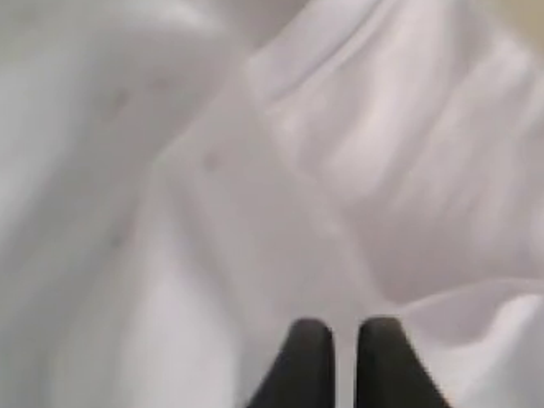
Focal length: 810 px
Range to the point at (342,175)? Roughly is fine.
228 mm
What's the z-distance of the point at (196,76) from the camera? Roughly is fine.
242 mm
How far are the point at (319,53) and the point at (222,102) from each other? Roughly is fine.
32 mm
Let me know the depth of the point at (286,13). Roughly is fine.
240 mm
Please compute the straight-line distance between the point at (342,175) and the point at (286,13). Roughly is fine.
52 mm
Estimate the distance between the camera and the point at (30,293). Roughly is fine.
241 mm
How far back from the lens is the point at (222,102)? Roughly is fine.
238 mm
